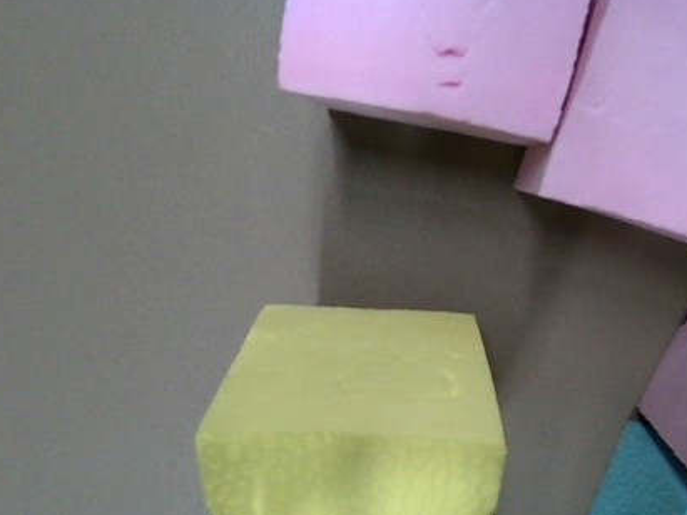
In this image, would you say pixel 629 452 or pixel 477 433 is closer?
pixel 477 433

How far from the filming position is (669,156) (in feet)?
0.45

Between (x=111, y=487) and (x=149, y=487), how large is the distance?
0.01 metres

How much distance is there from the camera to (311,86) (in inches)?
5.65

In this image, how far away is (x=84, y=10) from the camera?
0.695 feet

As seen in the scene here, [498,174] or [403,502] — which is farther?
[498,174]

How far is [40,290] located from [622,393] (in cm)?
19.9

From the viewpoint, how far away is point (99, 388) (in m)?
0.23

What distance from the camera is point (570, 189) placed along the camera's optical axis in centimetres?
14.1

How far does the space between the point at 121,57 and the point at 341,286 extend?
0.325 ft

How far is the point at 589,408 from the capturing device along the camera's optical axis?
204mm

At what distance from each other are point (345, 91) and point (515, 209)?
0.08 metres

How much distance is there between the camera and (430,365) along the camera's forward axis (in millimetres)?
152

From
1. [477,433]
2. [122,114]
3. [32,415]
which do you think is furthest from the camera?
[32,415]

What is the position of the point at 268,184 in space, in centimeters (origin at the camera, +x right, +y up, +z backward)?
(-2.3, 2.3, -21.1)

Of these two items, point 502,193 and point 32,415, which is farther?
point 32,415

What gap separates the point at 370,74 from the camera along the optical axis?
14.1 cm

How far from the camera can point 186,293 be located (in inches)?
8.70

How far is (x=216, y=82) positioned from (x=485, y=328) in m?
0.11

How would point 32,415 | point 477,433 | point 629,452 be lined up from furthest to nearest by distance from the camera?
1. point 32,415
2. point 629,452
3. point 477,433

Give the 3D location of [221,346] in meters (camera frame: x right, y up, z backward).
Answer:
(-0.041, -0.031, -0.222)

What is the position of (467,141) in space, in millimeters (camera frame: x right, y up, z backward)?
(38, 35, -198)

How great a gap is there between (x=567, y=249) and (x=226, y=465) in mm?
124
